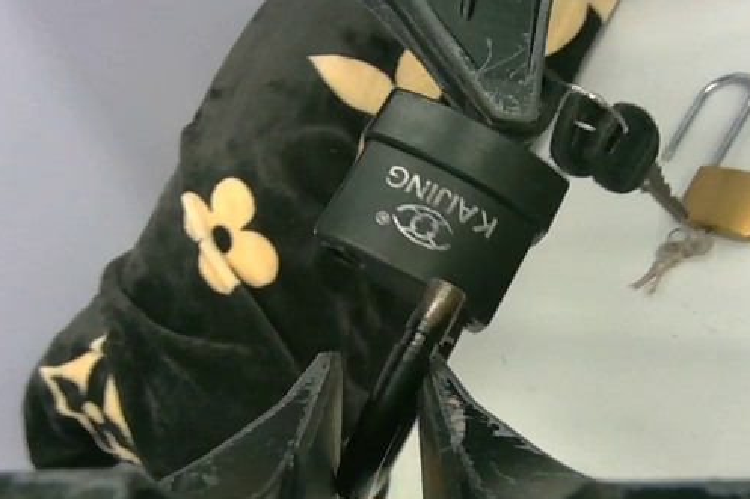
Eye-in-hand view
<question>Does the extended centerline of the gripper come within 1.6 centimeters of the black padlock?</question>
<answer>Nope.</answer>
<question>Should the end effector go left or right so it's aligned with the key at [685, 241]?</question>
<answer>Right.</answer>
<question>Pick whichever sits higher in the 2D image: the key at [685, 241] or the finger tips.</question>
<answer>The key at [685, 241].</answer>
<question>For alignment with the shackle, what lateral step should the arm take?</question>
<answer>Right 27.2 centimeters.</answer>
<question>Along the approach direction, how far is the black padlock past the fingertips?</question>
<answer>Approx. 3.1 centimeters.</answer>
